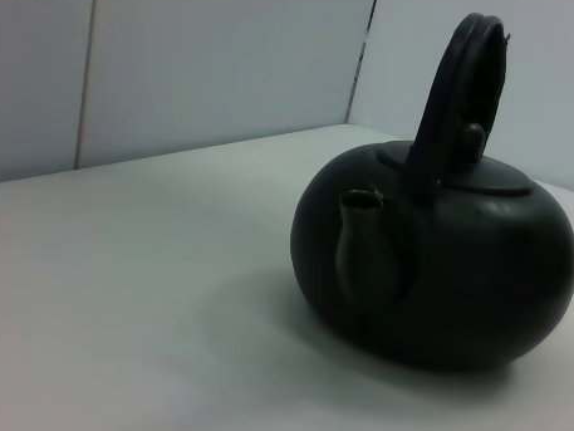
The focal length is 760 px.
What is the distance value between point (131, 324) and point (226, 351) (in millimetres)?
45

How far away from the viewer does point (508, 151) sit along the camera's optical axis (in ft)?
2.61

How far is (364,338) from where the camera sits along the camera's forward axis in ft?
1.16

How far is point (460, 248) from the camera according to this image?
328 mm

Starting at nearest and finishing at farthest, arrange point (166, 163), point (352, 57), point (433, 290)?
point (433, 290)
point (166, 163)
point (352, 57)

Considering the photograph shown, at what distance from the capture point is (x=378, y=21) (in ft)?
2.74

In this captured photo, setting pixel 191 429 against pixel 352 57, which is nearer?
pixel 191 429

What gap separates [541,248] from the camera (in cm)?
34.2

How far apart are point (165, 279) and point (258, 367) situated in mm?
88

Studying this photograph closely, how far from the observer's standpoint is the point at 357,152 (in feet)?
1.25

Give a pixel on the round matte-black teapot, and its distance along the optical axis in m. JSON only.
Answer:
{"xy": [433, 273], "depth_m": 0.327}

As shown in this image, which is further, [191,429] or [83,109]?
[83,109]

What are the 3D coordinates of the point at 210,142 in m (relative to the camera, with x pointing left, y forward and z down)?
(0.066, 0.661, -0.063)

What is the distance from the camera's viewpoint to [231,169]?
60.8 cm

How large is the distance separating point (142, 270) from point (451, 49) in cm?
18.9

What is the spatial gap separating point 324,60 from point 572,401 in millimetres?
489

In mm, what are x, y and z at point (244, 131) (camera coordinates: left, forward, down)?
(39, 701, -77)

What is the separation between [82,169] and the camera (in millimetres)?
535
